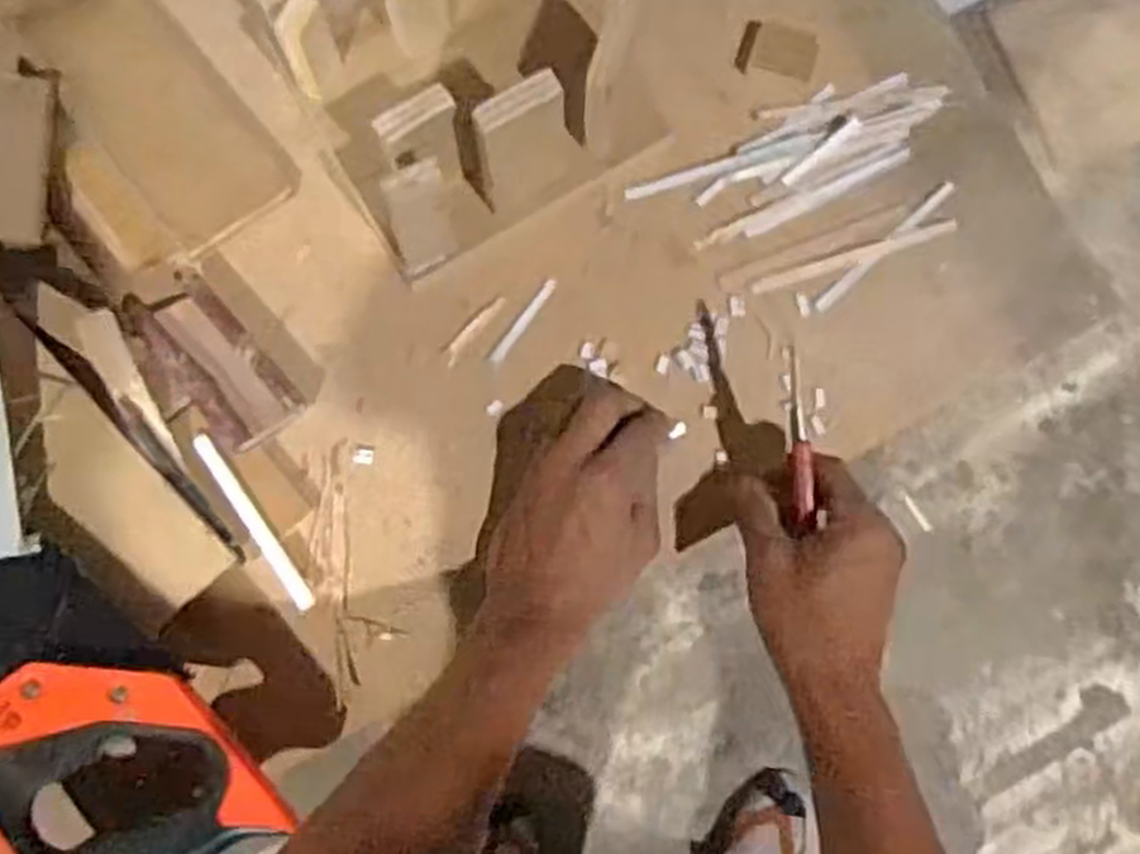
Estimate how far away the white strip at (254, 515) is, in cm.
53.6
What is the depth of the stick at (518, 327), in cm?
56.2
